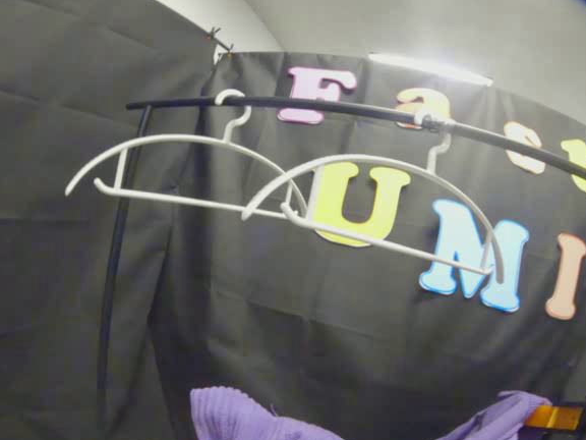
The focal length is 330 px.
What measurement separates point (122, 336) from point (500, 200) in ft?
4.774

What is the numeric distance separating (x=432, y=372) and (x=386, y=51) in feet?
8.861

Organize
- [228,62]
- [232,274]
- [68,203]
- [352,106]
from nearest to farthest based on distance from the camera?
[352,106], [68,203], [232,274], [228,62]

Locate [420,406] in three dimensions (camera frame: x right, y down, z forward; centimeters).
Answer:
(43.9, 62.2, 80.3)

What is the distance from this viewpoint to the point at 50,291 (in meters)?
0.751

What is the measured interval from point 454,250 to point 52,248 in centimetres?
123.4

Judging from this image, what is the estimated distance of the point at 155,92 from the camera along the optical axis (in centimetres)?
108.3

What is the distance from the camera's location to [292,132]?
1.186 m

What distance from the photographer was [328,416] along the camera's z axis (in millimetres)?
848

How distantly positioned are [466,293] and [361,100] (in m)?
0.862

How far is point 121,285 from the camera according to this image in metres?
0.979

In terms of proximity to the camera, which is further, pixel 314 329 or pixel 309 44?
pixel 309 44

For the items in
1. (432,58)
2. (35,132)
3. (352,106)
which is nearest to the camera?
(352,106)

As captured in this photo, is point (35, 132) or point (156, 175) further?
point (156, 175)

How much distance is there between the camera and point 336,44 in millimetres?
2408

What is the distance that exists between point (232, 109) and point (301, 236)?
65.3 cm

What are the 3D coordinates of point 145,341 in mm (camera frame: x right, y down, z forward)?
(-550, 518, 1056)

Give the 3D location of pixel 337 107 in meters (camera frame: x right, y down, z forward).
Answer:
(0.066, -0.176, 0.423)

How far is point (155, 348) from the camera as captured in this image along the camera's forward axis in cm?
108.1

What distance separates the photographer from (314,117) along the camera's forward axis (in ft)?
3.863

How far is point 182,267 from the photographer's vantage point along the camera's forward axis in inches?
42.98

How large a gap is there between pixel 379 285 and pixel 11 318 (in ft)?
3.632

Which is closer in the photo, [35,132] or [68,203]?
[35,132]
